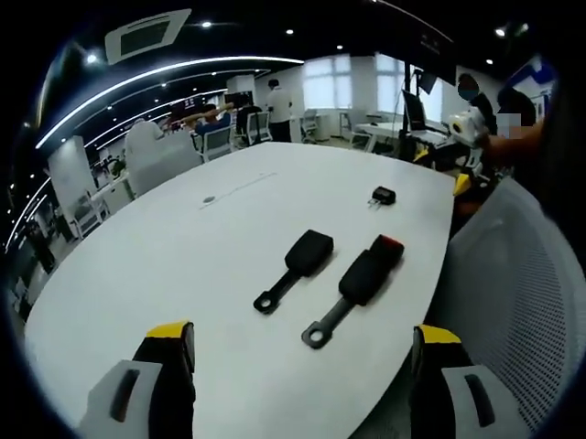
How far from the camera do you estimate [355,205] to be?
1.410ft

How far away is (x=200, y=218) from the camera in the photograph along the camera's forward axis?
446mm

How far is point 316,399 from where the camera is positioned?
14.7cm

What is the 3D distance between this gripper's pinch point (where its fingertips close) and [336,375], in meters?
0.116

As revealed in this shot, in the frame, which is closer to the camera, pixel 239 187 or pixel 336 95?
pixel 239 187

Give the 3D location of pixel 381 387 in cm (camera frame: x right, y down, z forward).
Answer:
(8.7, 16.8, 14.6)

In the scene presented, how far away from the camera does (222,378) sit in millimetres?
166

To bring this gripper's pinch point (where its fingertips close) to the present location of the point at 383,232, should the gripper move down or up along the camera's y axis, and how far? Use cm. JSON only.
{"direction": "up", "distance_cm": 5.8}

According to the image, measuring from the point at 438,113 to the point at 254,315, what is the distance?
4.633 meters

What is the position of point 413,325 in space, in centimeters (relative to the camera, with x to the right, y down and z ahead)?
(14.5, 11.9, 19.8)

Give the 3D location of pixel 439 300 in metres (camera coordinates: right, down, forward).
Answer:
(0.220, 0.108, 0.238)

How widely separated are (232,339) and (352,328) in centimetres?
15.1

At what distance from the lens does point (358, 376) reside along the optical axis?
16.2 cm

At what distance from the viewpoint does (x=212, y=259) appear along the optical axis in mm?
326

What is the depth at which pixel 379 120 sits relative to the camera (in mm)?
3429

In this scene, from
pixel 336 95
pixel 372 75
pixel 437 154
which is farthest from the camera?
pixel 336 95

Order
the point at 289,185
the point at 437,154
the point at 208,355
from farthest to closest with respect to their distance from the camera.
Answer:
1. the point at 289,185
2. the point at 437,154
3. the point at 208,355

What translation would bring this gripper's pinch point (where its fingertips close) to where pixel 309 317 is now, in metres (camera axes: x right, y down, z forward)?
(0.007, 0.050, 0.114)

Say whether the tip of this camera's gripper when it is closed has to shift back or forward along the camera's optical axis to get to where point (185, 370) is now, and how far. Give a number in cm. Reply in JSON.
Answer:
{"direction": "back", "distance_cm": 5.8}

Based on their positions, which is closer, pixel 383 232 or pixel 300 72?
pixel 383 232

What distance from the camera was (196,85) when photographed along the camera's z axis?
4162 millimetres

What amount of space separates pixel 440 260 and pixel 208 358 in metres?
0.388

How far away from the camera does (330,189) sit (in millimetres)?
500

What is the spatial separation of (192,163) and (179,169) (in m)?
0.098

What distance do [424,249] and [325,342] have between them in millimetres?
241

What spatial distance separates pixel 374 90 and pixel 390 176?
4.183 meters

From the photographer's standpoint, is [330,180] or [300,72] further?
[300,72]
